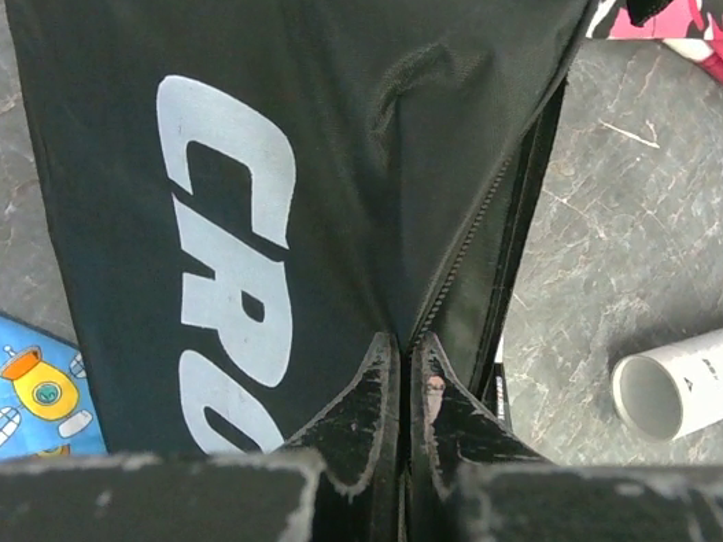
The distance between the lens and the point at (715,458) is 49.2 centimeters.
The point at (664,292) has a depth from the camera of 47.5 centimeters.
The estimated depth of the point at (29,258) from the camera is 30.7 centimeters.
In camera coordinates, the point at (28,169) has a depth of 30.8 centimeters.
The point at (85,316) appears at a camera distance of 26.9 centimeters.
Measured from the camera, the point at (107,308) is 25.0 centimeters away.
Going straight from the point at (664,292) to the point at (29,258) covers 45.1 centimeters.
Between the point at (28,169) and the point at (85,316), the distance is 9.2 centimeters.
